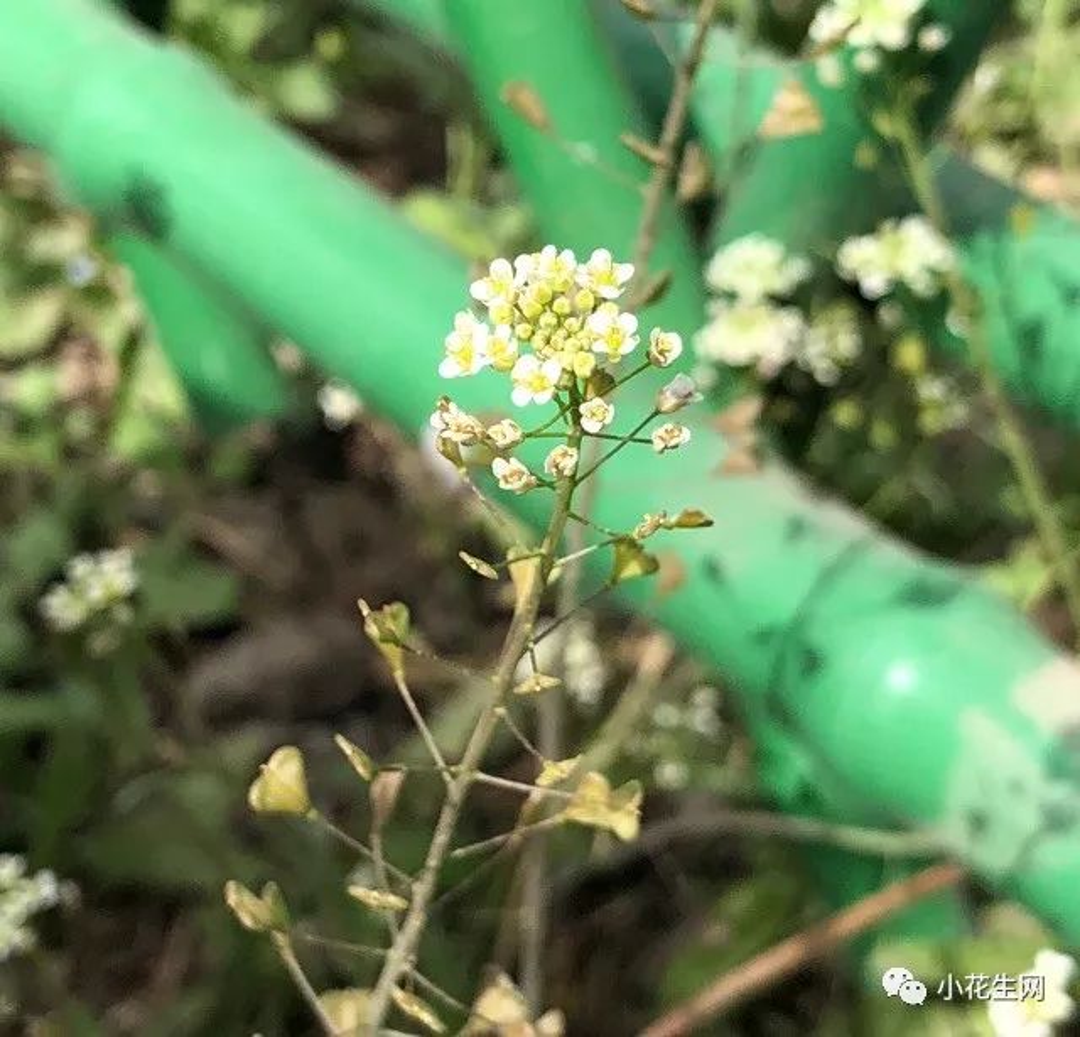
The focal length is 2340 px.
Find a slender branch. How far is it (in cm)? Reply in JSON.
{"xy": [421, 725], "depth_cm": 19.0}
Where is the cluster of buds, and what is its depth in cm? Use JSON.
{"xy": [552, 360], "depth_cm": 16.5}
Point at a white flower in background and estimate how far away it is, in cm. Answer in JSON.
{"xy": [896, 259], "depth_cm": 25.2}
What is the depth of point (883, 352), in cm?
29.7
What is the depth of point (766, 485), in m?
0.241
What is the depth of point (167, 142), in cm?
27.8
